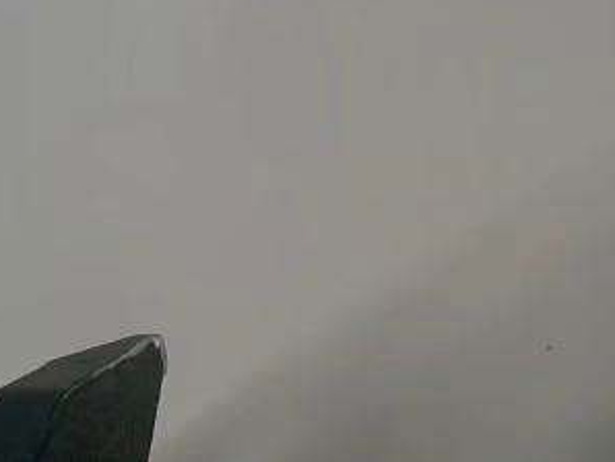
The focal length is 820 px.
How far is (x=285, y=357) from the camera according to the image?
142mm

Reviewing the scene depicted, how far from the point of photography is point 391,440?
0.428ft

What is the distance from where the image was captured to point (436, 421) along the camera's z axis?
131mm

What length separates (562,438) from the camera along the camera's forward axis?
124mm

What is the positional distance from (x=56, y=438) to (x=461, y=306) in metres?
0.089

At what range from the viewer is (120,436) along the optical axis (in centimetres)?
8.5

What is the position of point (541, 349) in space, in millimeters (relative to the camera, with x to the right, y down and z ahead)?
(40, 20, 135)

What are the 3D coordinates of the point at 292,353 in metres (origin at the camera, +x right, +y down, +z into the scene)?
(-0.003, 0.022, 0.143)

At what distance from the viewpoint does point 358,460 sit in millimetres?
128

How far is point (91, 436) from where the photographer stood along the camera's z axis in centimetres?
7.7

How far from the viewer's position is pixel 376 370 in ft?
0.457

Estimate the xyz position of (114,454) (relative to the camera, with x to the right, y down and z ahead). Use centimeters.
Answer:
(-1.9, 2.3, 8.3)

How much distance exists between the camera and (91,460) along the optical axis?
0.252 feet
